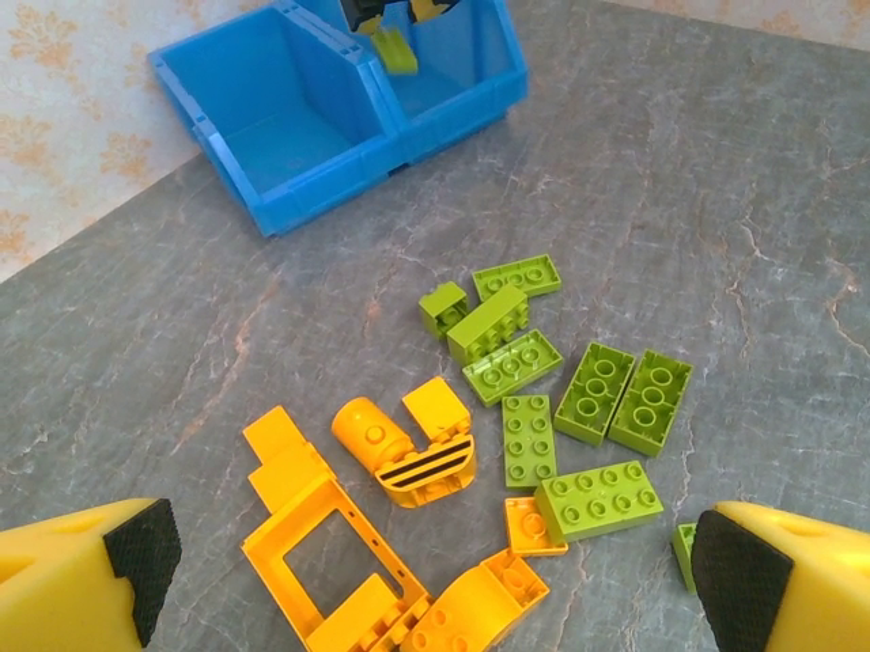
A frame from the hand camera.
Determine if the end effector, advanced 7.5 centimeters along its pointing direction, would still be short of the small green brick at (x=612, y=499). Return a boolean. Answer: True
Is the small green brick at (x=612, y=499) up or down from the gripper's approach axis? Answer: Go down.
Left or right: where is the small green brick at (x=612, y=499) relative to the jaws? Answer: Going by the photo, right.
